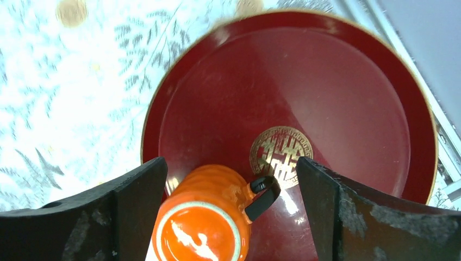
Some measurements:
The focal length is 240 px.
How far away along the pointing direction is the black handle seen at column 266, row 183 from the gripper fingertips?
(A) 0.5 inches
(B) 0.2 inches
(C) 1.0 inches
C
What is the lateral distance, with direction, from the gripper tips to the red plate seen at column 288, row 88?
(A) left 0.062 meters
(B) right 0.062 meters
B
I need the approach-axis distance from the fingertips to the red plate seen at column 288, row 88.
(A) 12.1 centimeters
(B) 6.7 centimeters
A
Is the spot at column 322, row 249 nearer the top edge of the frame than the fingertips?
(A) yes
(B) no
B
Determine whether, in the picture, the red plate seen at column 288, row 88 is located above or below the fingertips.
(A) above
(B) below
A
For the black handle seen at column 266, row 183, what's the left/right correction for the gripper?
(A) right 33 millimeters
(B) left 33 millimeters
A
